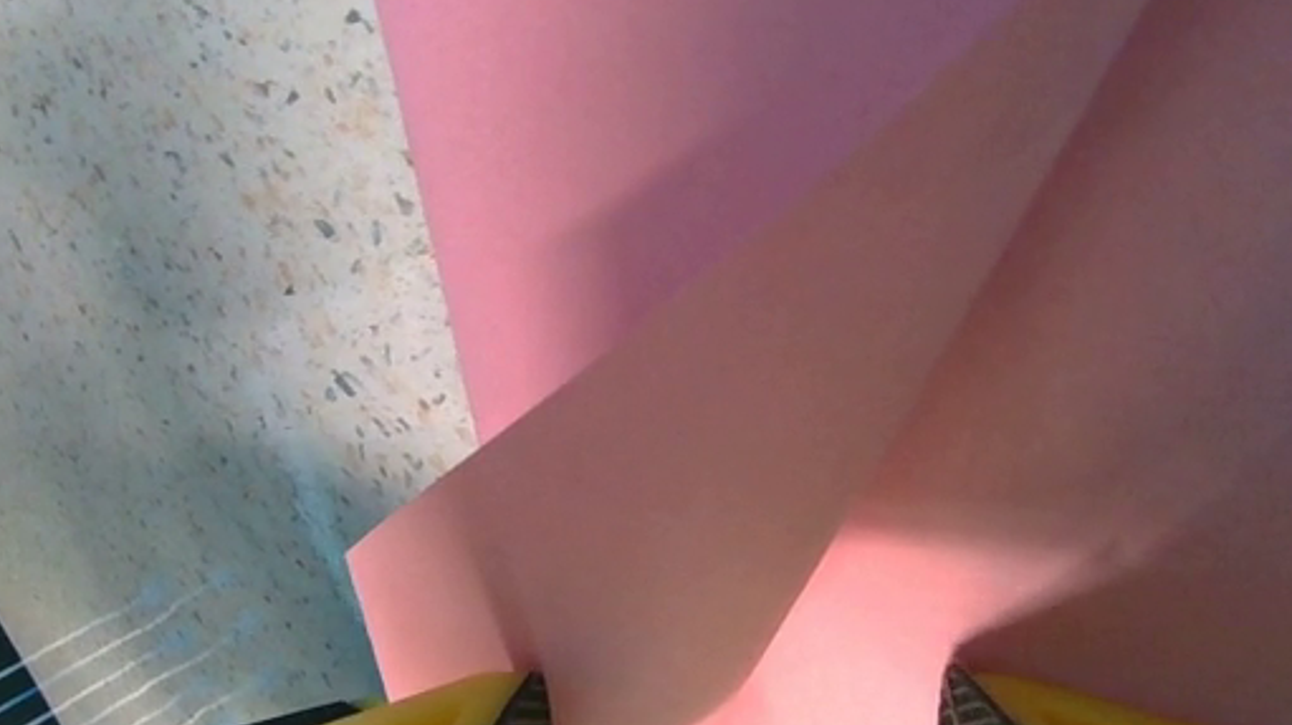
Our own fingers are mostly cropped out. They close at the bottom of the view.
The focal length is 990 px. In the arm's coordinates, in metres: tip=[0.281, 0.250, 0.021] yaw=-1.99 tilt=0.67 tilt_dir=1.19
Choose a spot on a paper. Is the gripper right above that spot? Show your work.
Paper: at (939, 142)
Spot straight below the gripper: (815, 650)
Error right in the picture ~ 0.010 m
Error up in the picture ~ 0.055 m
Picture right, in the arm's axes = (cos(yaw), sin(yaw)) = (cos(-1.99), sin(-1.99)) = (-0.407, -0.913)
Picture up, in the arm's axes = (-sin(yaw), cos(yaw)) = (0.913, -0.407)
Move = error right * picture right + error up * picture up = 0.010 * (-0.407, -0.913) + 0.055 * (0.913, -0.407) = (0.046, -0.032) m
Goal = tip + move = (0.281, 0.250) + (0.046, -0.032) = (0.327, 0.218) m
Length of the move = sqrt(0.046**2 + (-0.032)**2) = 0.056 m
Lined up (within 0.02 m)? 0.056 >= 0.02, so no
